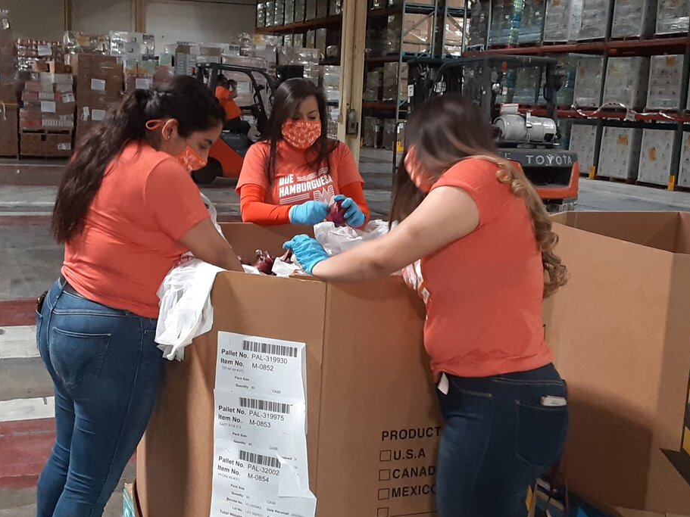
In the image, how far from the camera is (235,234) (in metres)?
2.73

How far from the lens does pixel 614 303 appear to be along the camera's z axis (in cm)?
219

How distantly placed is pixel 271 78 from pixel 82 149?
962 centimetres

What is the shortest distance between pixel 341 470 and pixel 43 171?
1071cm

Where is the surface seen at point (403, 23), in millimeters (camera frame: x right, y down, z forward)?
(1233, -4961, 16214)

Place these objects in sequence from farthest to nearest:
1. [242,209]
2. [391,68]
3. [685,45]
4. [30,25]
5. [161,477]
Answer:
[30,25] → [391,68] → [685,45] → [242,209] → [161,477]

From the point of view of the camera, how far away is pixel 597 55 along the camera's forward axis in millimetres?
12626

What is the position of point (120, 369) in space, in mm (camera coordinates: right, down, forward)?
(-543, 270, 1867)

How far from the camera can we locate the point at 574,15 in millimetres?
12616

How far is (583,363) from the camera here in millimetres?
2312

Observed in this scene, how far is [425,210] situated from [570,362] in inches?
42.0

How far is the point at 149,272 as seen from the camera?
188cm

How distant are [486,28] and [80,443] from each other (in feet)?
44.8

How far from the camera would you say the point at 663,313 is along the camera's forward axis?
2.05m

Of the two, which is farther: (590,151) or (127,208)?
(590,151)

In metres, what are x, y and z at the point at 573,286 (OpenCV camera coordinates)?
(0.70, 0.09, 2.33)

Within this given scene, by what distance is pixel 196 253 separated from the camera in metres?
1.86

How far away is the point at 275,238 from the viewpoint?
282 cm

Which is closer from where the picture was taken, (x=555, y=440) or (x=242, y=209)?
(x=555, y=440)

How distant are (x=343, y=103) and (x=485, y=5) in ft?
19.1

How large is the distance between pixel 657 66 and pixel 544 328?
10.2 m

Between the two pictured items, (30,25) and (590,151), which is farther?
(30,25)

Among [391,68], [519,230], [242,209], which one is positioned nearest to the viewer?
[519,230]
